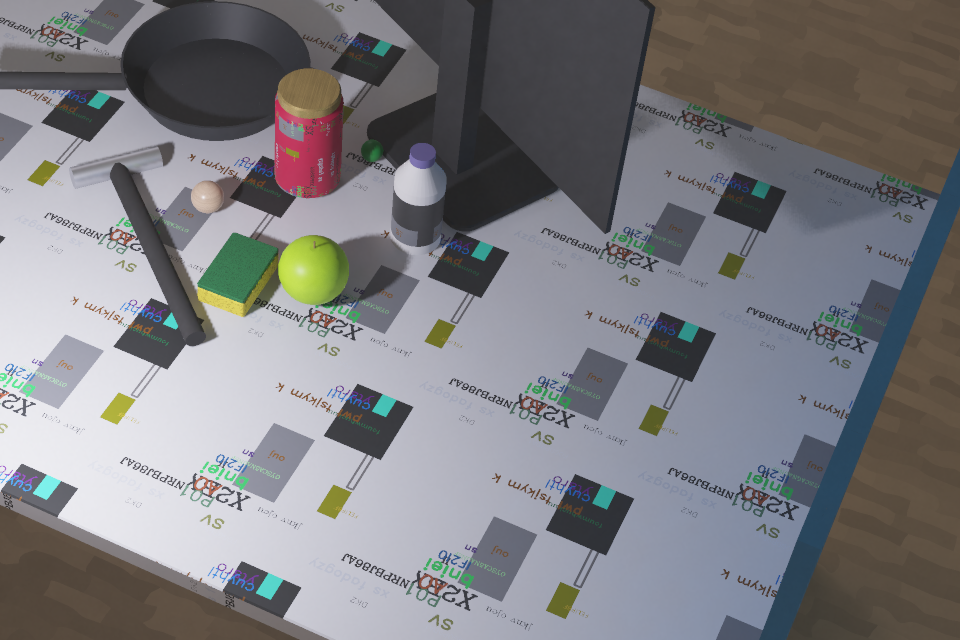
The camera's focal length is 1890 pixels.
**Determine the distance from the jar near (308,133) to the ball near (372,150).**
0.5ft

**Determine the distance from the sponge near (237,274) to the pan near (196,69).**
1.3ft

**Determine the distance from the spot at pixel (438,100) to the spot at pixel (329,114).**
0.5ft

**Determine the distance from the spot at pixel (304,377) to the spot at pixel (408,47).**
1.9ft

